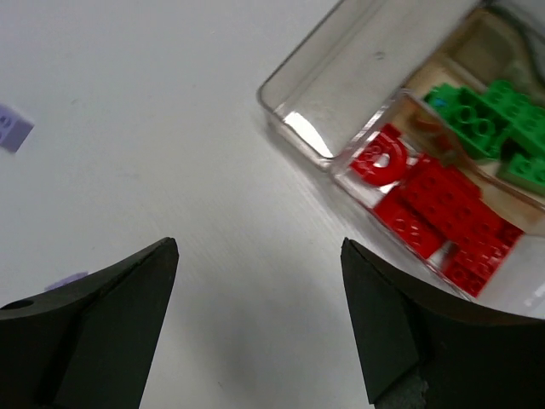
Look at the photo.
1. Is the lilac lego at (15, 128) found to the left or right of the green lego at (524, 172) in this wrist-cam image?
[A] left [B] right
A
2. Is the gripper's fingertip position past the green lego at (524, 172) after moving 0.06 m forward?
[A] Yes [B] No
B
